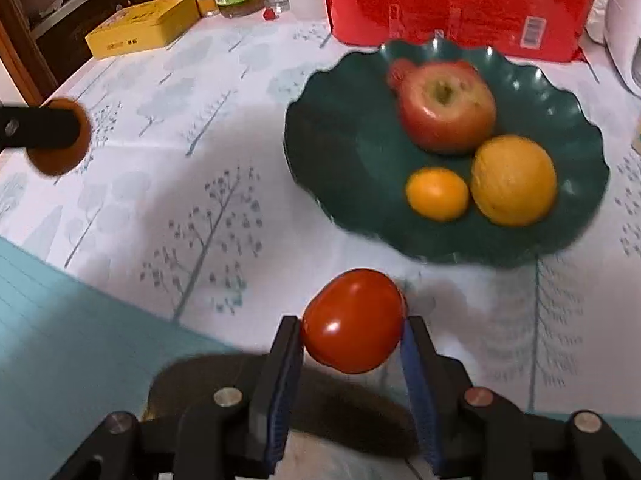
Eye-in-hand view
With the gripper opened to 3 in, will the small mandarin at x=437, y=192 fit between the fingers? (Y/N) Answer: Y
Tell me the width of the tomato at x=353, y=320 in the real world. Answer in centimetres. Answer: Around 3.0 cm
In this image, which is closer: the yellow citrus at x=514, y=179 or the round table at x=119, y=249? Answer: The yellow citrus
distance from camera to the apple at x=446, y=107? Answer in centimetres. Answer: Around 21.5 cm
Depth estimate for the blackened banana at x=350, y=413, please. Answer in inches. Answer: Around 5.7 in
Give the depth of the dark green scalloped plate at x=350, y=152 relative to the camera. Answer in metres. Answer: Around 0.263 m
